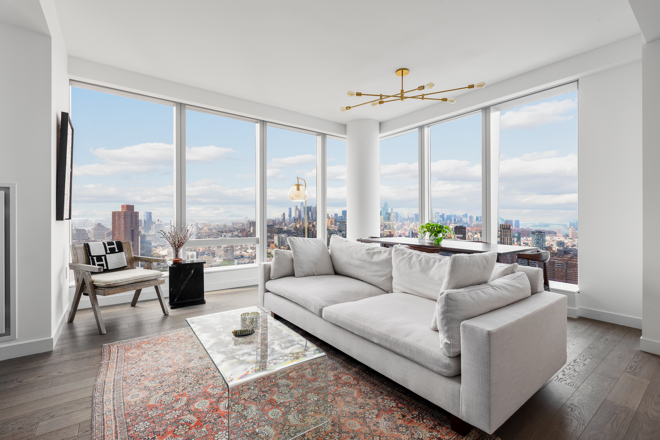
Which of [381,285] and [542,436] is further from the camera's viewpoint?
[381,285]

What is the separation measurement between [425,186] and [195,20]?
396 cm

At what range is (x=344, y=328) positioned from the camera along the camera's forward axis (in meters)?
2.19

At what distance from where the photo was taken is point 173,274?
3.85 meters

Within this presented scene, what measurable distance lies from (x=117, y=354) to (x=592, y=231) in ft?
15.4

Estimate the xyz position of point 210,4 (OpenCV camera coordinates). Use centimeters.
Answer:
(-100, -180, 265)

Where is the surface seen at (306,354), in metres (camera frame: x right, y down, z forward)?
(-0.12, 0.72, 1.68)

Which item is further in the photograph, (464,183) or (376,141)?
(376,141)

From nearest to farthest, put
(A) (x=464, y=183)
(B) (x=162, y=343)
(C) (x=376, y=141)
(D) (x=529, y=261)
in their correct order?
(B) (x=162, y=343) < (D) (x=529, y=261) < (A) (x=464, y=183) < (C) (x=376, y=141)

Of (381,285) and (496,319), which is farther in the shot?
(381,285)

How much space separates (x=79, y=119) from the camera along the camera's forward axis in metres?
3.83

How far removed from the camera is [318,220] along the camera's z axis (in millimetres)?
5914

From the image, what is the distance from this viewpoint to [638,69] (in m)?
3.14

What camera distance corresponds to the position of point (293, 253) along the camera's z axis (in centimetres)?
332

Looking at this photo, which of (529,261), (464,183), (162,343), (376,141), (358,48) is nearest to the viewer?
(162,343)

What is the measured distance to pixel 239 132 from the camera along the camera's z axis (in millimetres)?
5035

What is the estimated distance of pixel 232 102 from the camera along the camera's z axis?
4.67 meters

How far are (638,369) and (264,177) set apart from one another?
15.6ft

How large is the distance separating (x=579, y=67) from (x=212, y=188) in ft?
15.8

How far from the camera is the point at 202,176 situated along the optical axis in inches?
184

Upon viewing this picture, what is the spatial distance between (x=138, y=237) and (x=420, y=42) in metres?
4.12

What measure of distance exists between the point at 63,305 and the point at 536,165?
18.6ft

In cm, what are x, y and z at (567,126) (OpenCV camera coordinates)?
(284, -112, 379)
